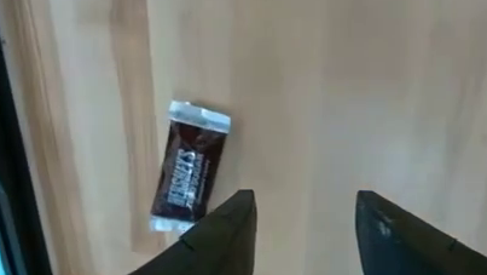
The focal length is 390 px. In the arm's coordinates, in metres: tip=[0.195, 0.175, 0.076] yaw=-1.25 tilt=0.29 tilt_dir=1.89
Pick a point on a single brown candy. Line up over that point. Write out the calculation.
Single brown candy: pixel (189, 168)
Where the gripper would land: (349, 120)
Error right in the image ≈ -0.082 m
Error up in the image ≈ -0.030 m
Image right, in the arm's axes = (cos(yaw), sin(yaw)) = (cos(-1.25), sin(-1.25)) = (0.315, -0.949)
Image up, in the arm's axes = (-sin(yaw), cos(yaw)) = (0.949, 0.315)
Move = error right × image right + error up × image up = -0.082 × (0.315, -0.949) + (-0.030) × (0.949, 0.315) = (-0.054, 0.068) m
Goal = tip + move = (0.195, 0.175) + (-0.054, 0.068) = (0.141, 0.243) m
Length of the move = √((-0.054)² + 0.068²) = 0.087 m
Lined up before the move (within 0.02 m)? 0.087 ≥ 0.02, so no
